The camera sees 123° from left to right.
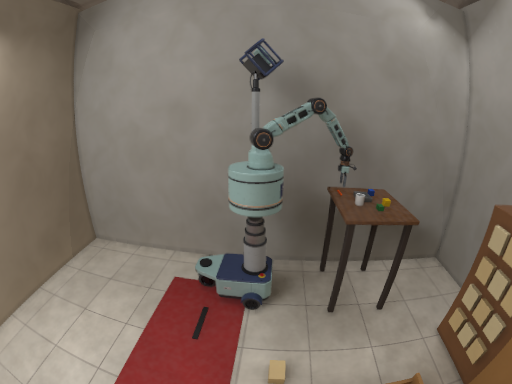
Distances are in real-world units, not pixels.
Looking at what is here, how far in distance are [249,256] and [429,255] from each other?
6.513 feet

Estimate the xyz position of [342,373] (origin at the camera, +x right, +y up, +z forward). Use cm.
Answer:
(50.3, -105.6, 104.3)

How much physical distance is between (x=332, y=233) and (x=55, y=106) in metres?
2.900

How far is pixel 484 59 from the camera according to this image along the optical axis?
1.141 meters

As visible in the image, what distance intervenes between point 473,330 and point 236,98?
2306 millimetres

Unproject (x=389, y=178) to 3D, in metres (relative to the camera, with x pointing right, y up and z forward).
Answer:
(1.148, 0.116, 1.830)

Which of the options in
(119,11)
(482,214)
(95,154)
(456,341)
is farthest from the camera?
(95,154)

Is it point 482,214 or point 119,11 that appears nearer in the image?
point 482,214

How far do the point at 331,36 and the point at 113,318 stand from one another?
2678mm

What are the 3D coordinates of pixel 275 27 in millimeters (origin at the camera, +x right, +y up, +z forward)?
(150, 1261, 1526)

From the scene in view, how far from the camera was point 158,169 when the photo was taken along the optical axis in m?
2.008

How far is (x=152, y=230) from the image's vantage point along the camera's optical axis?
2235 millimetres

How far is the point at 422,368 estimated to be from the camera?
36.85 inches

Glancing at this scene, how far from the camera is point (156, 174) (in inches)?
79.75

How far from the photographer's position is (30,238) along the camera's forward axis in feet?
4.614

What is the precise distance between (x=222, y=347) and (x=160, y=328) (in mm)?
452

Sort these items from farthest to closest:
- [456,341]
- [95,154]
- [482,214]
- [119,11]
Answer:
[95,154]
[119,11]
[482,214]
[456,341]

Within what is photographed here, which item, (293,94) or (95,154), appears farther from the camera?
(95,154)

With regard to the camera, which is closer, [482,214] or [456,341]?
[456,341]

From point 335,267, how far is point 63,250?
106.61 inches

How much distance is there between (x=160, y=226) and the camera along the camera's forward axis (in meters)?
2.207

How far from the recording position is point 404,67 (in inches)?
59.15

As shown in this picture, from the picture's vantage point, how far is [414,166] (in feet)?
5.797
